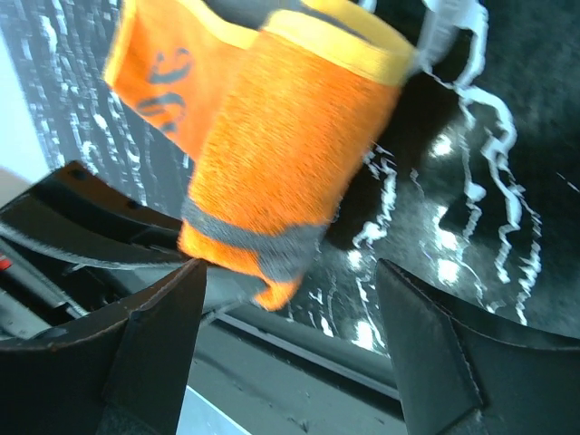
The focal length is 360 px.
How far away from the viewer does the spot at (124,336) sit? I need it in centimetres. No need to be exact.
8cm.
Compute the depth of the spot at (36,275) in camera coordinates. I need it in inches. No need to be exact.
6in.
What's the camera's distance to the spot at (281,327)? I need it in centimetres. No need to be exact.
30cm.
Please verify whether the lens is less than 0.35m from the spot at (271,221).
Yes.
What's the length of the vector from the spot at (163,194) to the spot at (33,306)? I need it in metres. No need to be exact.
0.20m.
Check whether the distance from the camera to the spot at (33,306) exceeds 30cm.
No.
